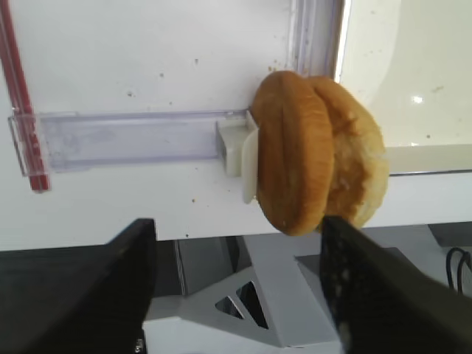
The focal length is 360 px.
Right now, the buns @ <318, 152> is 6 centimetres from the gripper tips.
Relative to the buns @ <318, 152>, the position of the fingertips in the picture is lower.
